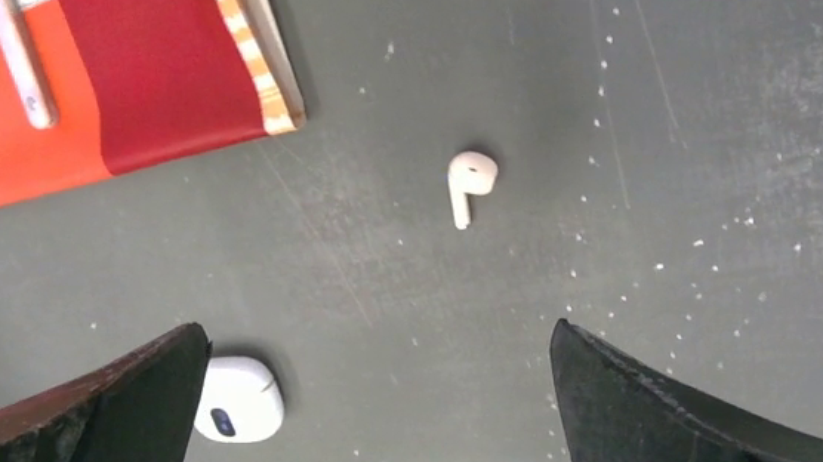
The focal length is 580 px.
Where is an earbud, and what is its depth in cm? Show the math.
Location: (469, 184)
Opposite edges: (452, 205), (485, 154)
Span in pixels = √((485 − 452)² + (205 − 154)²) = 61 px
Real span ≈ 2.4 cm
Depth = focal length × real span / span in pixels = 580 × 2.4 / 61 = 22.8 cm
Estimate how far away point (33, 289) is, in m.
0.340
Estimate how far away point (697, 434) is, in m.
0.081
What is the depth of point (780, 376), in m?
0.216
